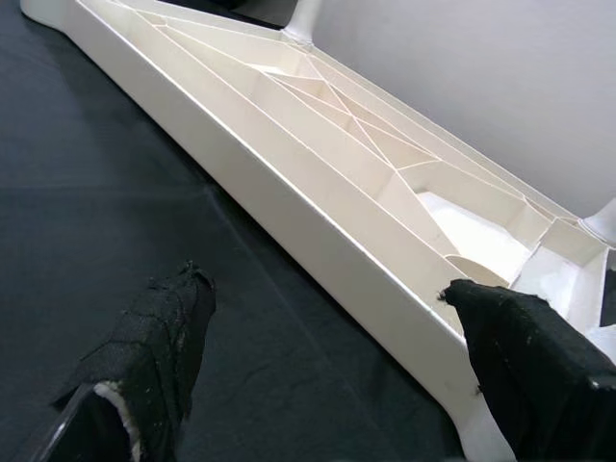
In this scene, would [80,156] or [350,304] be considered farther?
[80,156]

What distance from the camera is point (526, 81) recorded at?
1.812 feet

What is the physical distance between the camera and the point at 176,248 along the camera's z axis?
0.213 meters

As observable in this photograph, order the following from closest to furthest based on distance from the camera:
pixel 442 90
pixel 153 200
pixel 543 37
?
pixel 153 200 < pixel 543 37 < pixel 442 90

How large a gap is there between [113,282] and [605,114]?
597 mm

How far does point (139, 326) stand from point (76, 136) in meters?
0.240

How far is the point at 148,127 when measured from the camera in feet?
0.975

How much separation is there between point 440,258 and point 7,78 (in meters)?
0.321

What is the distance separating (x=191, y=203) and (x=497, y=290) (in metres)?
0.201

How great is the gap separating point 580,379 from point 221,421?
0.422 ft

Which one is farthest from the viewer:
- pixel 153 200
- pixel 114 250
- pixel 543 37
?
pixel 543 37

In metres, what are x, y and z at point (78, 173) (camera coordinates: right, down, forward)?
(-0.139, -0.035, 0.229)

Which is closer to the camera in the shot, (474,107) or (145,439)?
(145,439)

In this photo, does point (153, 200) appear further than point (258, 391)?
Yes

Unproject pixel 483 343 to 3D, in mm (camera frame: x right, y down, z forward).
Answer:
(39, 25, 86)

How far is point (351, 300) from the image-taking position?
0.204 m

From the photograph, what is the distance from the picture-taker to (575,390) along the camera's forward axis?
61mm

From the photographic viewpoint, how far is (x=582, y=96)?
1.670ft

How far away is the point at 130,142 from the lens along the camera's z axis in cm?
27.3

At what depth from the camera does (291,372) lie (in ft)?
0.589

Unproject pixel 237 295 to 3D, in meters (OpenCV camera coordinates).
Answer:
(-0.038, 0.033, 0.203)

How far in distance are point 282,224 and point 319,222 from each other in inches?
1.17

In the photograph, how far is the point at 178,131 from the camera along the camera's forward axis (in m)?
0.271
